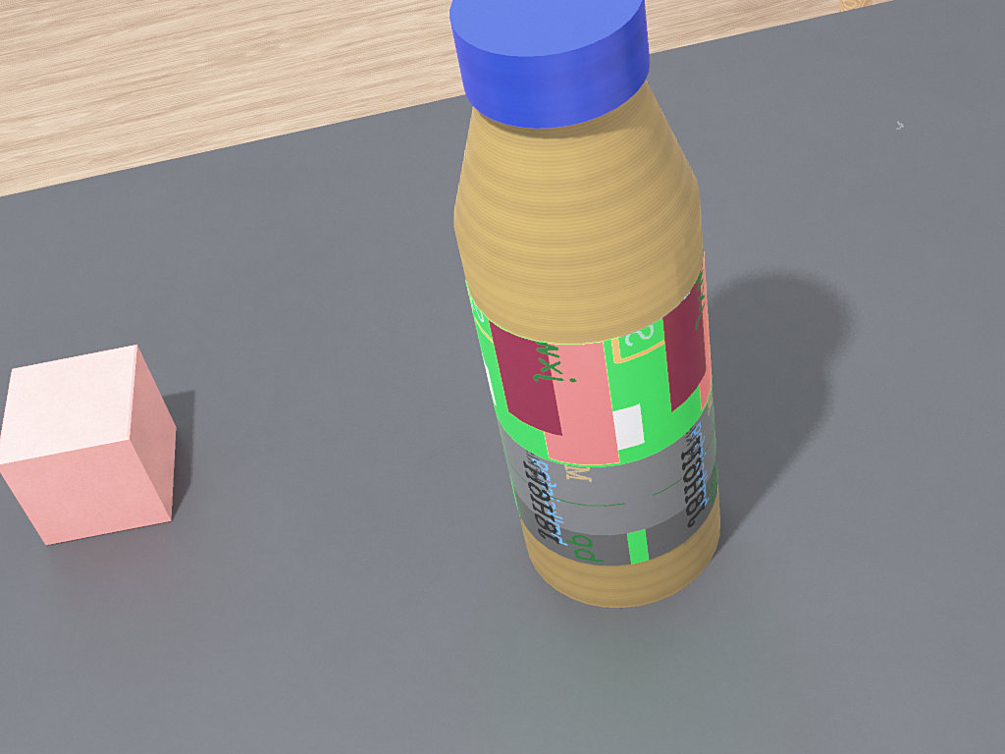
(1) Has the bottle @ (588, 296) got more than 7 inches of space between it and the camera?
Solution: yes
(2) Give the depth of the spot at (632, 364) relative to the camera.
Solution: about 9.7 inches
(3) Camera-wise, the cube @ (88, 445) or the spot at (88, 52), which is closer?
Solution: the cube @ (88, 445)
